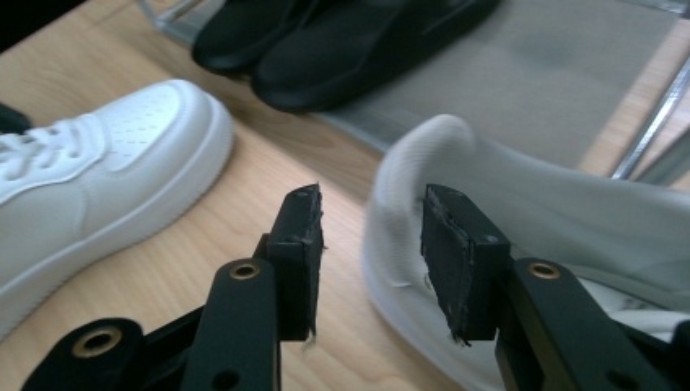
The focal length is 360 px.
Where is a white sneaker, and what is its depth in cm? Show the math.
Position in the image: (106, 173)
Edges: (47, 127), (127, 244)
Span in pixels = √((127 - 47)² + (244 - 127)²) = 142 px
Actual span ≈ 9.0 cm
Distance = focal length · actual span / span in pixels = 360 · 9.0 / 142 = 22.8 cm
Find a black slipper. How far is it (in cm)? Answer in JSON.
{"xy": [366, 38], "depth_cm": 27.4}
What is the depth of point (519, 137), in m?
0.24
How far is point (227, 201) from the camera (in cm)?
26.4
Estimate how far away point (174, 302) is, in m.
0.23
